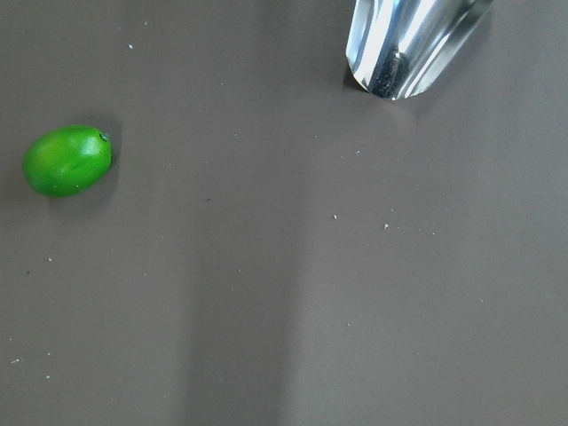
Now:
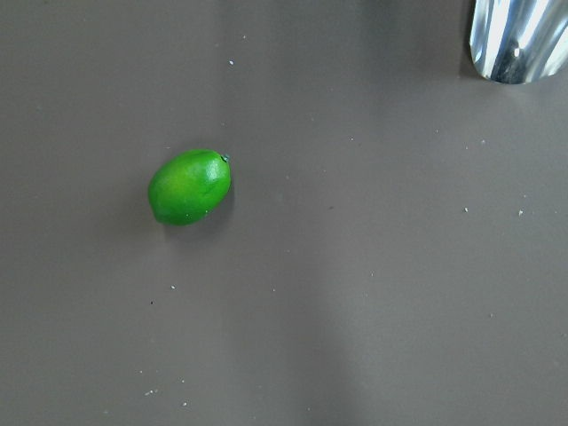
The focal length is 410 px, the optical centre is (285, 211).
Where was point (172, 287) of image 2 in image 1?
[49, 259]
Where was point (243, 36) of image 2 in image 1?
[145, 22]
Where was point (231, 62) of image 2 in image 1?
[130, 46]
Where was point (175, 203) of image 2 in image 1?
[43, 173]
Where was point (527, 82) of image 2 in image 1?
[404, 97]
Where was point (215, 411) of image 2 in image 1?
[75, 387]
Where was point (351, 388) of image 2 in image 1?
[207, 380]
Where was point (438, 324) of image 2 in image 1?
[297, 327]
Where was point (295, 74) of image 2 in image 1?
[189, 64]
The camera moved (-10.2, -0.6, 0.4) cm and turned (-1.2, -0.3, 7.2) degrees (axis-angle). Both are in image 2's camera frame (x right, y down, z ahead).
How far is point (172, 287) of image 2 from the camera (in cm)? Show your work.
Same point in image 1: (49, 259)
Lens distortion: small
Without the rotation = (49, 259) rotated by (1.2, 0.3, -7.2) degrees = (60, 279)
Parallax in x = 60 − 172 = -112 px
Pixels from centre = 60 − 285 = -225 px
Depth = (focal length × move right − pixels from centre × move ahead) ÷ parallax = (410 × (-10.2) − (-225) × 0.4) ÷ (-112) = (-4182 − (-90)) ÷ (-112) = -4092 ÷ (-112) = 36.5 cm
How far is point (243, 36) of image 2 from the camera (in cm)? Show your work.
Same point in image 1: (145, 22)
Lens distortion: small
Without the rotation = (145, 22) rotated by (1.2, 0.3, -7.2) degrees = (123, 31)
Parallax in x = 123 − 243 = -120 px
Pixels from centre = 123 − 285 = -162 px
Depth = (focal length × move right − pixels from centre × move ahead) ÷ parallax = (410 × (-10.2) − (-162) × 0.4) ÷ (-120) = (-4182 − (-64.8)) ÷ (-120) = -4117.2 ÷ (-120) = 34.3 cm
